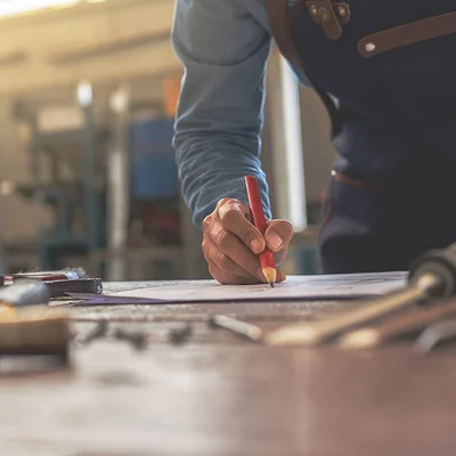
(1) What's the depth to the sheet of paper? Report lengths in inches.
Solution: Its depth is about 43.0 in.
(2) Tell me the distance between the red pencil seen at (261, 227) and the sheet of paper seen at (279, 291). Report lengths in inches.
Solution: Roughly 6.4 in.
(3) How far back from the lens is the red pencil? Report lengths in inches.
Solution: That's 48.9 in.
